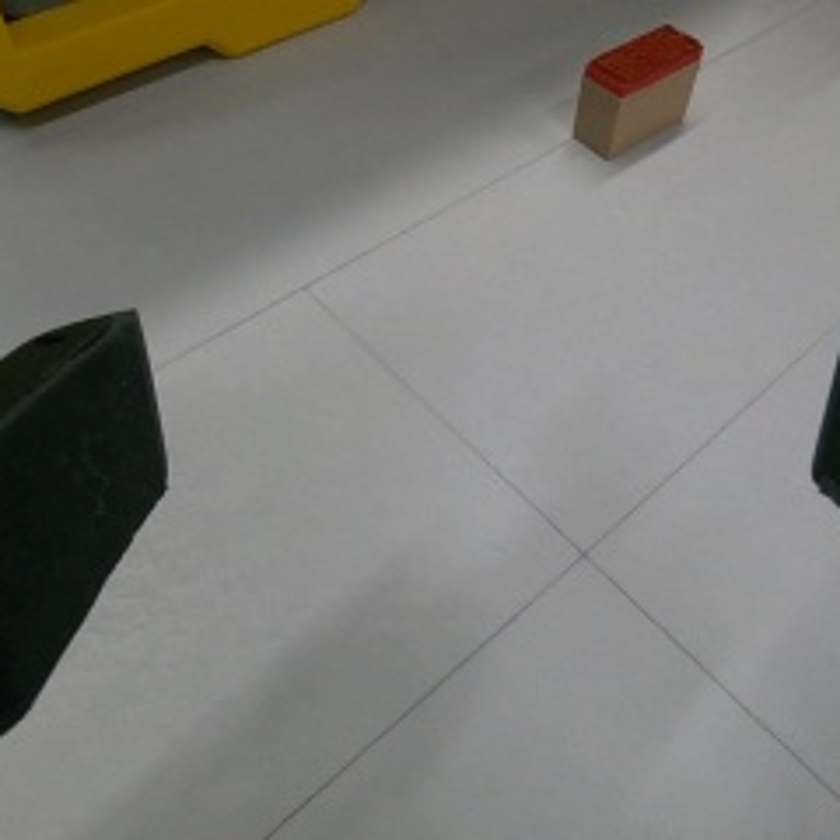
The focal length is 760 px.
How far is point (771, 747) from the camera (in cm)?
13.0
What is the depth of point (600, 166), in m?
0.220
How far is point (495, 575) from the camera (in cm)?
14.6
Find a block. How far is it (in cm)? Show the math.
Location: (642, 75)
Edges: (576, 121), (698, 60)
Apparent span = √((698 − 576)² + (121 − 60)²) = 136 px
Actual span ≈ 3.9 cm
Depth = focal length × actual span / apparent span = 760 × 3.9 / 136 = 21.8 cm
